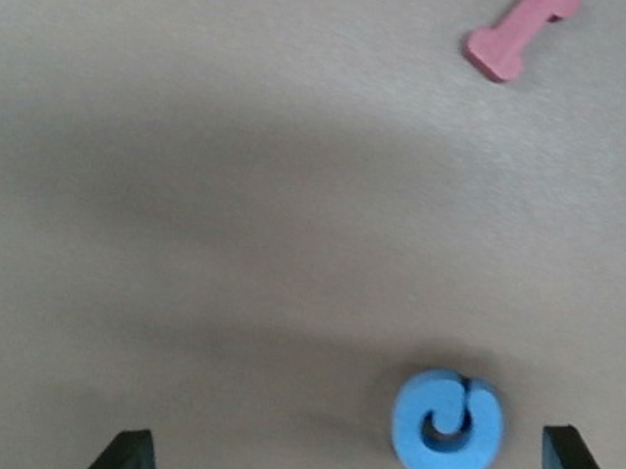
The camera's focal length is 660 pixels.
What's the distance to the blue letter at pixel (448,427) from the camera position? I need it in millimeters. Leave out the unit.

189

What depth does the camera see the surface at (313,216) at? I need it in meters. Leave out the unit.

0.190

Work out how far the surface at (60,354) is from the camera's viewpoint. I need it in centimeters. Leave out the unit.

20.1

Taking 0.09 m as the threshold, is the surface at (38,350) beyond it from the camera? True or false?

true

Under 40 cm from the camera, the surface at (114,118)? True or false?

true

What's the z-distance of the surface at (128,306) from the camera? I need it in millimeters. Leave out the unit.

197

